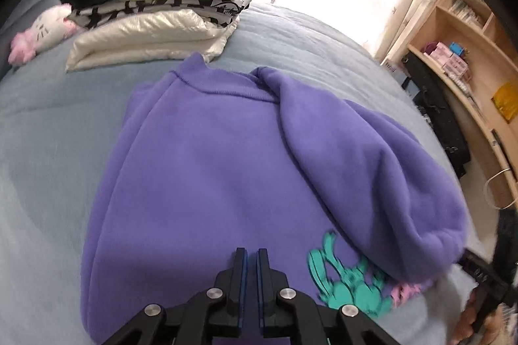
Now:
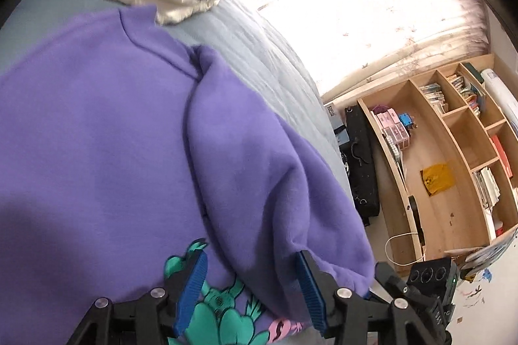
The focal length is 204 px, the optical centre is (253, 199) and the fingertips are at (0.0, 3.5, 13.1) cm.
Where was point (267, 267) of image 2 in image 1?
[385, 241]
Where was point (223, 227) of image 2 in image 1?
[343, 217]
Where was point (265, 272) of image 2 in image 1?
[383, 246]
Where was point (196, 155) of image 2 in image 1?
[307, 168]
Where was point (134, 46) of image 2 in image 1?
[207, 95]
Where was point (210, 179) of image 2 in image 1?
[323, 183]
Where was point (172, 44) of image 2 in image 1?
[234, 77]
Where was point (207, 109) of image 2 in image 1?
[298, 127]
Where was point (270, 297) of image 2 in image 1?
[392, 266]
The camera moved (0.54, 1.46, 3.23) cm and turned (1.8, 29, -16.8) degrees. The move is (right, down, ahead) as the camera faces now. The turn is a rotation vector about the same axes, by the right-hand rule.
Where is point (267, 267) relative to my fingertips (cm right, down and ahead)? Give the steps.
Match in image 1: (385, 241)
Lens distortion: too large to triangulate
Depth by eye ≈ 14.2 cm
Right of the camera ≈ 1.0 cm
Down from the camera ≈ 4.9 cm
Offset = (right, down, depth) − fingertips = (1.0, 4.9, 14.2) − (0.0, 3.5, 13.1) = (1.0, 1.4, 1.1) cm
If I closed now, would that point be between the fingertips? maybe
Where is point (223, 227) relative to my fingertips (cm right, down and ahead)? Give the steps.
Match in image 1: (343, 217)
Lens distortion: small
Corrected for the turn = (343, 217) rotated by (-1.8, -29, 16.8) degrees = (227, 231)
Disparity in x = 227 − 223 = 4 px, too small to triangulate
Depth by eye ≈ 14.1 cm
Right of the camera = (x − centre x) × depth ÷ focal length = (223 − 253) × 14.1 ÷ 204 = -2.1 cm
Down from the camera = (y − centre y) × depth ÷ focal length = (227 − 199) × 14.1 ÷ 204 = 1.9 cm
Offset = (right, down, depth) − fingertips = (-2.1, 1.9, 14.1) − (0.0, 3.5, 13.1) = (-2.1, -1.6, 1.0) cm
If I closed now, would that point be between the fingertips? maybe
